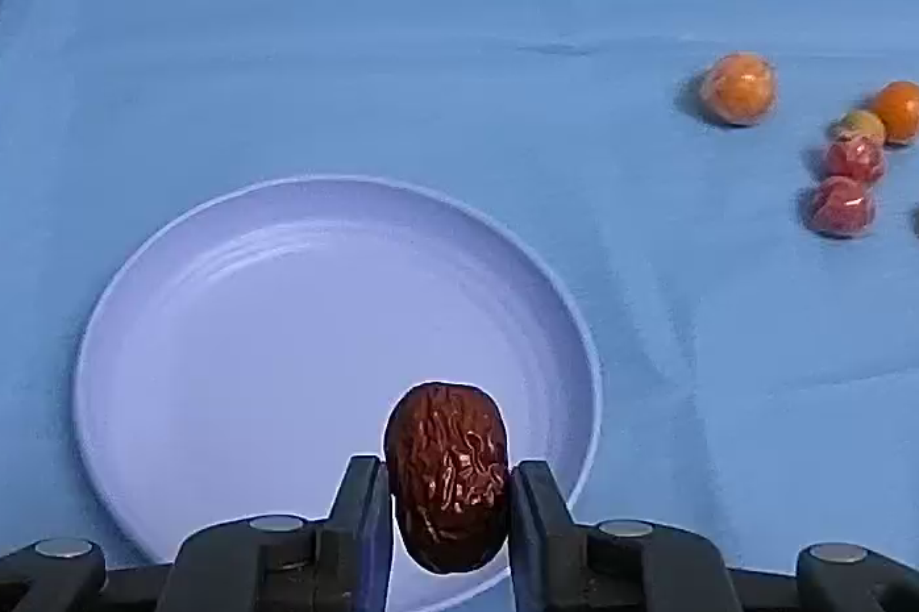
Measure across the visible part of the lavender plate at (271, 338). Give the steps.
Real size ≈ 20.1 cm
Edges: (75, 389), (580, 318)
Apparent size = √((580 − 75)² + (389 − 318)²) = 510 px
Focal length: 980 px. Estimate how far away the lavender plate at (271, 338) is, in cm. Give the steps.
Distance = focal length × real size ÷ apparent size = 980 × 20.1 ÷ 510 = 38.6 cm
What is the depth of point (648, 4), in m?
0.568
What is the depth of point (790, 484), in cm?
37.9
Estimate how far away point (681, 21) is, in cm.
56.2
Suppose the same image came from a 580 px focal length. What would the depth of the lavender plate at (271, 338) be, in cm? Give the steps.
Distance = focal length × real size ÷ apparent size = 580 × 20.1 ÷ 510 = 22.9 cm
